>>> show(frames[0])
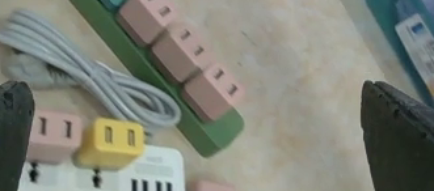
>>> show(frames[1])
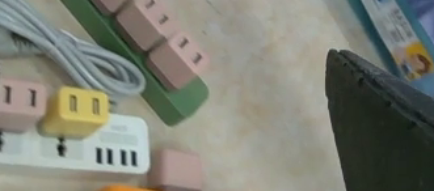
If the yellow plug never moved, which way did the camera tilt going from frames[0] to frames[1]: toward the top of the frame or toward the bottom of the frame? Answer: toward the bottom of the frame
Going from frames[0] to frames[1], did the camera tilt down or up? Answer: down
